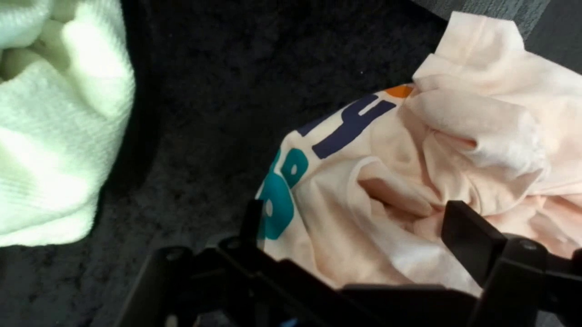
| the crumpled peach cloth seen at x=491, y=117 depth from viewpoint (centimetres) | 15.4 |
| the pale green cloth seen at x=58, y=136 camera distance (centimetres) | 13.8 |
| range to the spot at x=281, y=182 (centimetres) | 17.6 |
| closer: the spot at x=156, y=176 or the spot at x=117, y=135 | spot at x=117, y=135 |
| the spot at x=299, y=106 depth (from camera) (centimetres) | 20.6 |
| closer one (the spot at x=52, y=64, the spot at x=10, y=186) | spot at x=10, y=186 |
